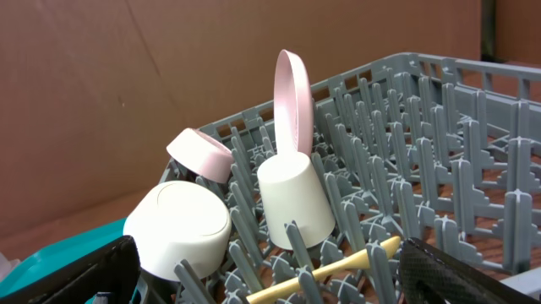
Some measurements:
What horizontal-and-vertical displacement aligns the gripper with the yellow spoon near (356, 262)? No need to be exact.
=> 0.08 m to the right, 0.12 m down
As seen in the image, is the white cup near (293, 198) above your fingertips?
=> yes
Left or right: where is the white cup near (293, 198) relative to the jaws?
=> right
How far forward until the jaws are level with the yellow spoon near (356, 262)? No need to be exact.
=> 0.11 m
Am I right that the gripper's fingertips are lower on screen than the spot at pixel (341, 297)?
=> no
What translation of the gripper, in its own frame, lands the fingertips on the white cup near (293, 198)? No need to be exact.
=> 0.02 m to the right, 0.08 m down, 0.15 m forward
